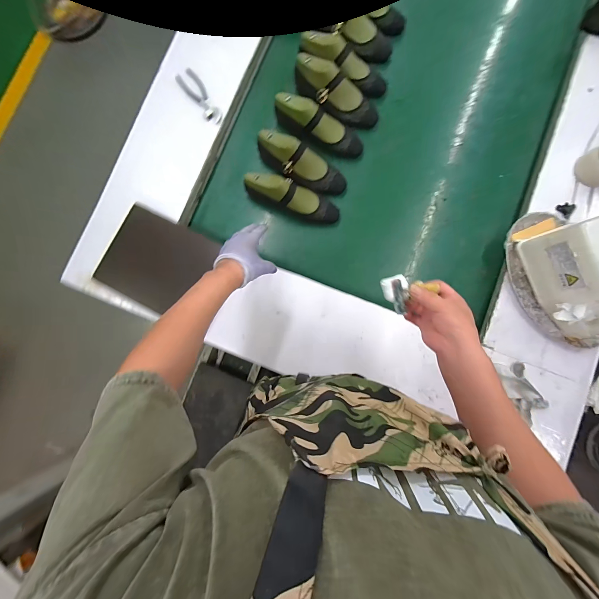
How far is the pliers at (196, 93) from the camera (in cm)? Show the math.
Opposite edges: (179, 73), (219, 124)
Physical size parallel to the image plane ~ 18.1 cm
Size in pixels = sqrt((219 - 179)**2 + (124 - 73)**2) = 65 px
Focal length ~ 270 px
Distance from the camera = focal length * physical size / size in pixels = 270 * 18.1 / 65 = 75.2 cm
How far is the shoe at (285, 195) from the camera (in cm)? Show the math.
Opposite edges: (244, 177), (339, 217)
Physical size parallel to the image plane ~ 28.0 cm
Size in pixels = sqrt((339 - 244)**2 + (217 - 177)**2) = 103 px
Distance from the camera = focal length * physical size / size in pixels = 270 * 28.0 / 103 = 73.4 cm
